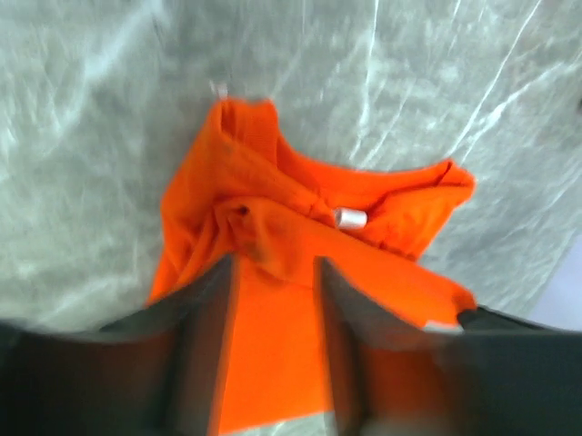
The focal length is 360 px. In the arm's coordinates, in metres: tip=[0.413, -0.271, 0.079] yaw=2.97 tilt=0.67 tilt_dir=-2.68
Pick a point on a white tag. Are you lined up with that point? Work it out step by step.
White tag: pixel (348, 218)
Where the gripper would land if lowered vertically: (246, 233)
Offset right in the picture ≈ 0.077 m
Offset up in the picture ≈ -0.021 m (measured in the arm's xy plane; from this camera angle, the point appears above the landing spot)
Picture right, in the arm's axes = (cos(yaw), sin(yaw)) = (cos(2.97), sin(2.97)) = (-0.985, 0.171)
Picture up, in the arm's axes = (-sin(yaw), cos(yaw)) = (-0.171, -0.985)
Move = offset right · picture right + offset up · picture up = 0.077 · (-0.985, 0.171) + (-0.021) · (-0.171, -0.985) = (-0.072, 0.034) m
New position = tip + move = (0.413, -0.271) + (-0.072, 0.034) = (0.341, -0.237) m
Length of the move = √((-0.072)² + 0.034²) = 0.080 m
Lined up (within 0.02 m)? 0.080 ≥ 0.02, so no
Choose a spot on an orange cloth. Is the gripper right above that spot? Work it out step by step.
Orange cloth: pixel (245, 195)
Where the gripper would land if lowered vertically: (246, 233)
Offset right in the picture ≈ 0.005 m
Offset up in the picture ≈ 0.015 m
Picture right, in the arm's axes = (cos(yaw), sin(yaw)) = (cos(2.97), sin(2.97)) = (-0.985, 0.171)
Picture up, in the arm's axes = (-sin(yaw), cos(yaw)) = (-0.171, -0.985)
Move = offset right · picture right + offset up · picture up = 0.005 · (-0.985, 0.171) + 0.015 · (-0.171, -0.985) = (-0.007, -0.014) m
New position = tip + move = (0.413, -0.271) + (-0.007, -0.014) = (0.406, -0.285) m
Length of the move = √((-0.007)² + (-0.014)²) = 0.016 m
Lined up (within 0.02 m)? 0.016 < 0.02, so yes
